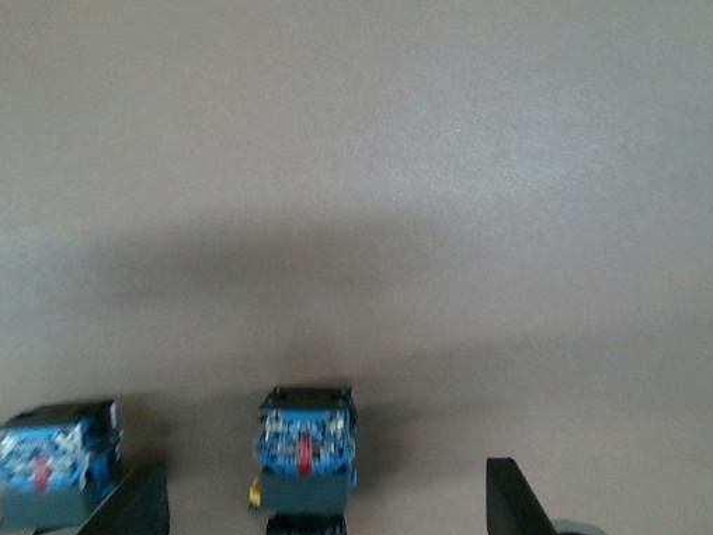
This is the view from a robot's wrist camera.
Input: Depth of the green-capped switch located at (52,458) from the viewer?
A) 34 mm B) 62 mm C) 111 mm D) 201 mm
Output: D) 201 mm
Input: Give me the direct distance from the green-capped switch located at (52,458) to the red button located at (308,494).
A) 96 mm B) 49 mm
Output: A) 96 mm
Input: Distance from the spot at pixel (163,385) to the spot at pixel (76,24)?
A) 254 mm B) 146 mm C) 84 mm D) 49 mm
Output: B) 146 mm
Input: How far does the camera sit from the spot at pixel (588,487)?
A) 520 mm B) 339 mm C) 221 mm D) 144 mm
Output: C) 221 mm
